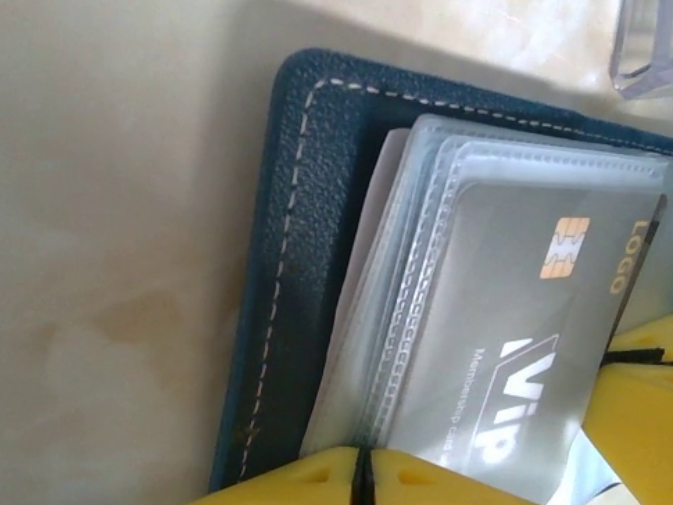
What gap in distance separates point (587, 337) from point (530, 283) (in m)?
0.026

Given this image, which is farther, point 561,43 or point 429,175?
point 561,43

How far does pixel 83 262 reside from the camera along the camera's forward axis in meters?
0.064

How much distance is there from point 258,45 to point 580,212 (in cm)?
5.8

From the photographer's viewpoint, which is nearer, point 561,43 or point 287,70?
point 287,70

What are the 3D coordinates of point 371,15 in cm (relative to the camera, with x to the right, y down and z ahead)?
(0.5, -3.1, 7.2)

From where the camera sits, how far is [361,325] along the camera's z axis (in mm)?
77

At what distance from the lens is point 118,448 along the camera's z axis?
2.92 inches

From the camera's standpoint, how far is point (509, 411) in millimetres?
100

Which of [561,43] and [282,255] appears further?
[561,43]

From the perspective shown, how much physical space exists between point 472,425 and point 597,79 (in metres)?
0.068

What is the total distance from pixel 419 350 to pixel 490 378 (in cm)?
1.9

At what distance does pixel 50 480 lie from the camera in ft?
0.231

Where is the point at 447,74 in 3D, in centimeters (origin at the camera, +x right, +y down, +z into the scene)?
(1.7, -2.7, 8.2)

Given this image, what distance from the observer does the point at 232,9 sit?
0.063 metres

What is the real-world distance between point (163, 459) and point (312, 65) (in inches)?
2.28

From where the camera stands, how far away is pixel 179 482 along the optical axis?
0.267 feet

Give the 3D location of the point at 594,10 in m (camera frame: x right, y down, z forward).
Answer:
(0.045, -0.042, 0.094)

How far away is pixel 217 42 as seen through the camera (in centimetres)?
6.4

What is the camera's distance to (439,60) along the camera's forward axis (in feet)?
0.264
